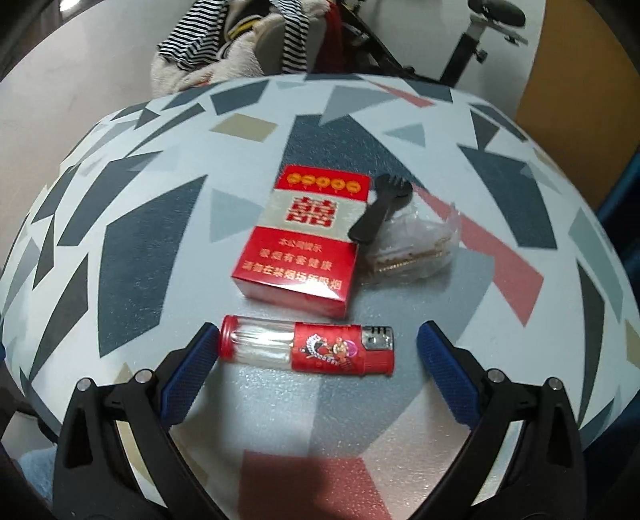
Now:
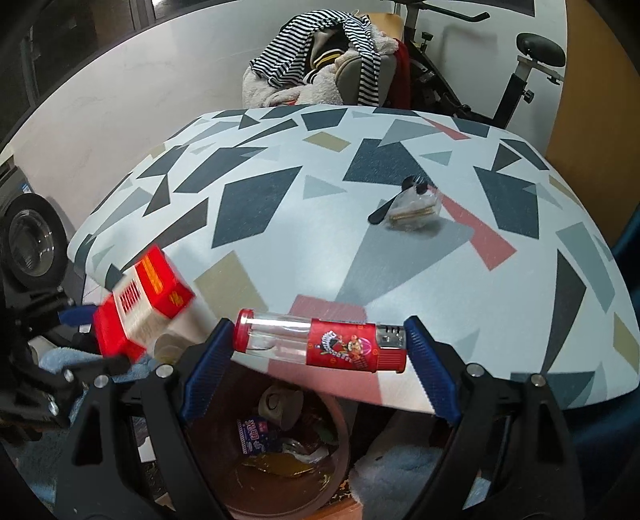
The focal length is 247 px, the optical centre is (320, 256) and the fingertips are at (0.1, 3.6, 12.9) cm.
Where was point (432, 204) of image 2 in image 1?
[445, 238]
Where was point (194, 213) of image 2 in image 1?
[75, 284]
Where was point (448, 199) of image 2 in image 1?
[445, 205]
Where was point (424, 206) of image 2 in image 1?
[433, 243]
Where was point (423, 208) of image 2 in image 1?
[432, 248]
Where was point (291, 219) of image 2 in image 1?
[196, 290]
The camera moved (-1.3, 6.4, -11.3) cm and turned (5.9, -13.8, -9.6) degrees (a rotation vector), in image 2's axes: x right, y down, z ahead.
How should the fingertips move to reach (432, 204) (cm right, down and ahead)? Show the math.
In image 1: (445, 238)
Lens distortion: small
Corrected for the turn = (445, 238) rotated by (-5.9, 13.8, 9.6) degrees = (532, 293)
Shift in x = 532 - 432 = 100 px
Pixels from centre = 532 - 320 = 212 px
Depth = (focal length · move right - pixels from centre · move ahead) / shift = (247 · (-1.3) - 212 · (-11.3)) / 100 = (-321.1 - (-2395.6)) / 100 = 2074.5 / 100 = 20.7 cm
Right of the camera ≈ 10.3 cm
Down from the camera ≈ -4.8 cm
Offset = (right, down, depth) - fingertips = (10.3, -4.8, 20.7) - (0.1, 3.6, 12.9) = (10.2, -8.4, 7.8) cm
Between the fingers? no
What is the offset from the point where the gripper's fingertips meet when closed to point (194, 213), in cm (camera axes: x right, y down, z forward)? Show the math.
In image 1: (75, 284)
Lens distortion: large, but it mostly cancels out here
Corrected for the turn = (75, 284) rotated by (-5.9, 13.8, 9.6) degrees = (167, 273)
Shift in y = 273 - 213 = 60 px
Pixels from centre = 273 - 256 = 17 px
Depth = (focal length · move down - pixels from centre · move ahead) / shift = (247 · 6.4 - 17 · (-11.3)) / 60 = (1580.8 - (-192.1)) / 60 = 1772.9 / 60 = 29.5 cm
Right of the camera ≈ -16.7 cm
Down from the camera ≈ -5.9 cm
Offset = (right, down, depth) - fingertips = (-16.7, -5.9, 29.5) - (0.1, 3.6, 12.9) = (-16.8, -9.5, 16.6) cm
Between the fingers? no
